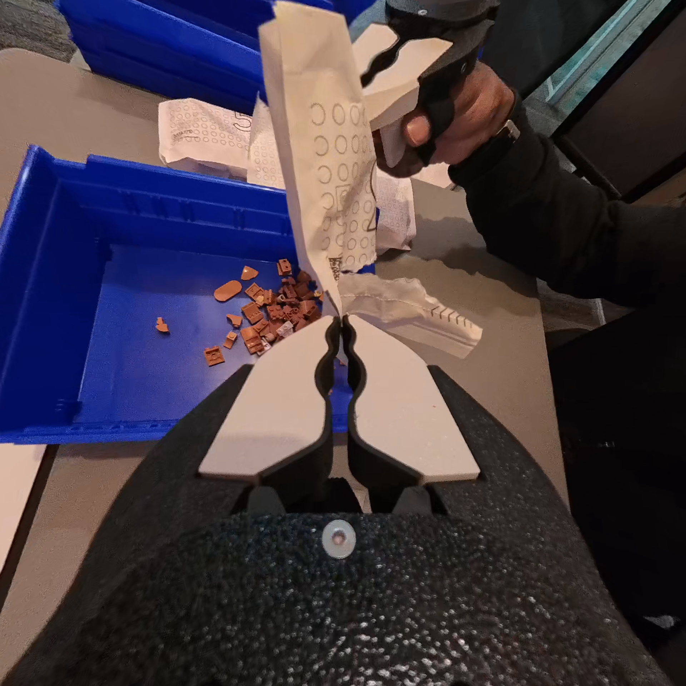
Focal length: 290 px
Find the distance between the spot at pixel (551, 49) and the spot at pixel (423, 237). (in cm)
Roughly 56.4 centimetres
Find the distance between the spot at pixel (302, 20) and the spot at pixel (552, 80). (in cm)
Roughly 350.2 centimetres
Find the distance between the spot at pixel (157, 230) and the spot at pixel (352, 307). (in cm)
Roughly 24.2 centimetres
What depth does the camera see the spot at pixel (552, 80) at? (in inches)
Roughly 92.6 inches
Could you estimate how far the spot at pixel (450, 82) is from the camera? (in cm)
Roughly 18.8 centimetres
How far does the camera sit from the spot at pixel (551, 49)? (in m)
Roughly 0.594 metres
